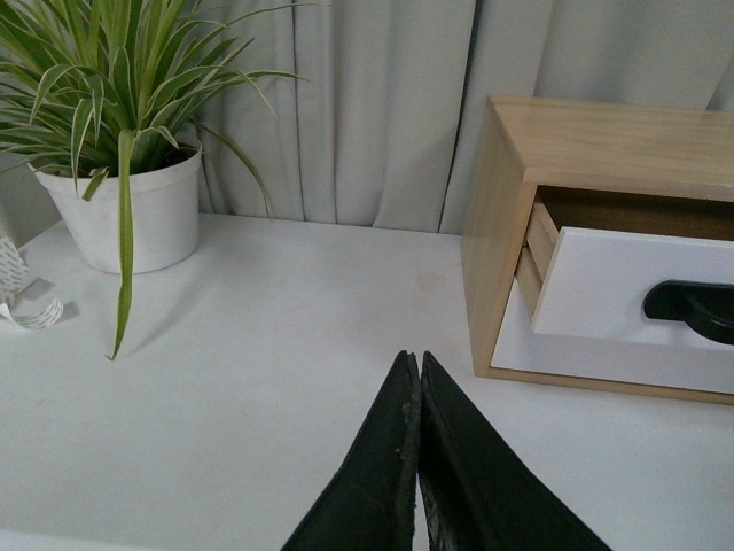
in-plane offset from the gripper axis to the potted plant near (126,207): Left 24 cm, then down 9 cm
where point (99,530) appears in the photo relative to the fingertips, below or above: Below
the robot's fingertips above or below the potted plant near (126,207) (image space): Below
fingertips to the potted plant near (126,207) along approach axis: 34 cm
